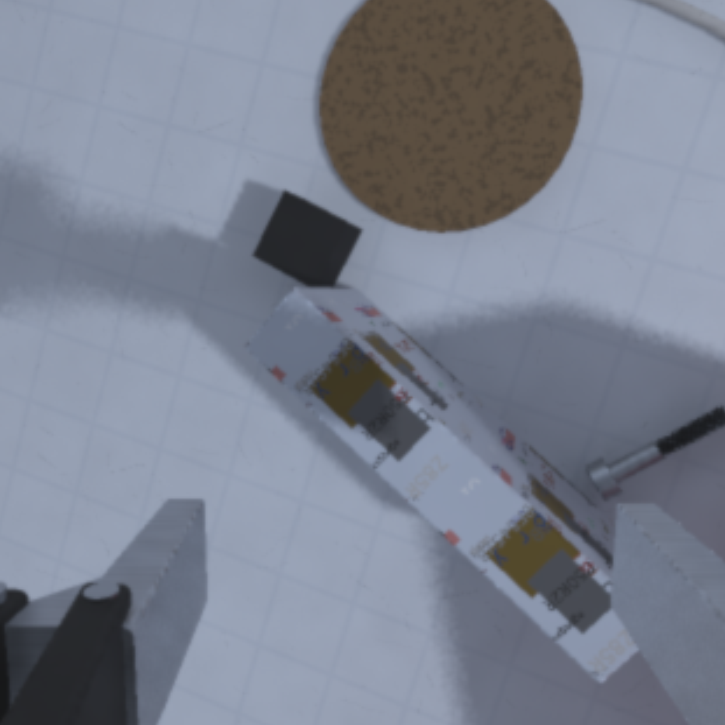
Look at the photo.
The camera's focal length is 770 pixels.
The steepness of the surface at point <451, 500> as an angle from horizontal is 0°.
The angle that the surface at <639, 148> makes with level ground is 0°.
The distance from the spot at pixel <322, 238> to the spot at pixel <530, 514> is 12.9 cm.
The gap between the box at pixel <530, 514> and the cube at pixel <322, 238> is 0.8 cm.
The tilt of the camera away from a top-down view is 13°.
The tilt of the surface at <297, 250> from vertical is 90°.
